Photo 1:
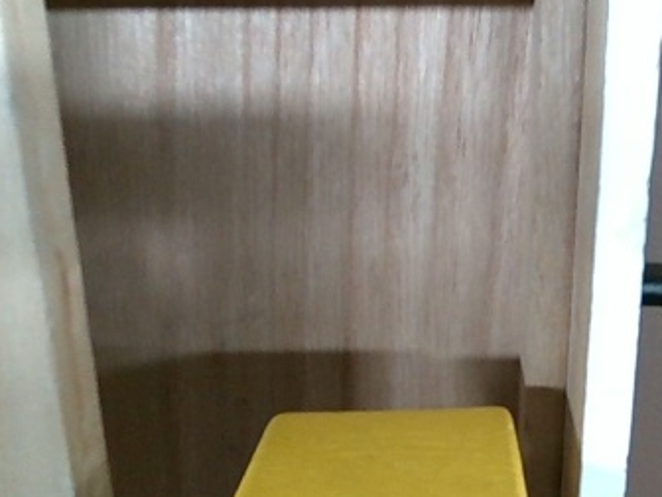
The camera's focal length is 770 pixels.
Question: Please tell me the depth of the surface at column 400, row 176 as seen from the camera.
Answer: The depth at the surface at column 400, row 176 is 188 mm.

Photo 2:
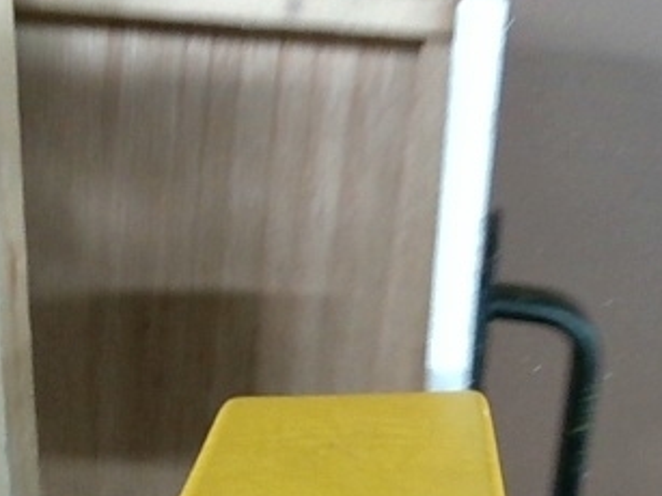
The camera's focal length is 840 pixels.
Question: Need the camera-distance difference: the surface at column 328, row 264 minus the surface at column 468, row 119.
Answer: The depth gap between the surface at column 468, row 119 and the farther surface at column 328, row 264 is 60 mm.

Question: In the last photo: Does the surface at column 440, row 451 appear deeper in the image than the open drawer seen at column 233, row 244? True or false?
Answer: false

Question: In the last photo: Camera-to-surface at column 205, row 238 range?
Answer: The range from the camera to the surface at column 205, row 238 is 245 mm.

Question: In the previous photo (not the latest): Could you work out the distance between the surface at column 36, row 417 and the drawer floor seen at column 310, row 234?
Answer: From the surface at column 36, row 417 to the drawer floor seen at column 310, row 234 it is 79 mm.

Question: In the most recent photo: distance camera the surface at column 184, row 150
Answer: From the look of it, the surface at column 184, row 150 is 240 mm from the camera.

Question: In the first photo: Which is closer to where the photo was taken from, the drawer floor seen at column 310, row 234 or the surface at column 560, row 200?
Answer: Between the drawer floor seen at column 310, row 234 and the surface at column 560, row 200, the one closer to the camera is the surface at column 560, row 200.

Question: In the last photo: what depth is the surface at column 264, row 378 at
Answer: The camera sees the surface at column 264, row 378 at a depth of 251 mm.

